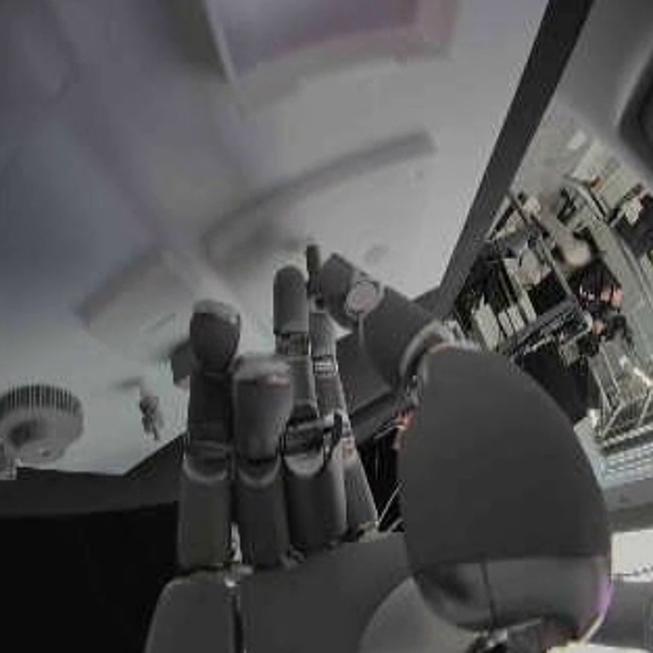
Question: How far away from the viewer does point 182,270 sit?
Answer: Roughly 12.5 cm.

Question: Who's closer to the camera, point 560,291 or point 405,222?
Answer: The closer one is point 405,222.

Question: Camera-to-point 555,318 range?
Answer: About 96.6 cm.

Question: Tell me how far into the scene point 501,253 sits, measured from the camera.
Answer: About 104.4 cm.

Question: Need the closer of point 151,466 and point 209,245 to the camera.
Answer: The nearer one is point 209,245.

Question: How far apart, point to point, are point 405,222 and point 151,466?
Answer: I'd say 35.4 cm.

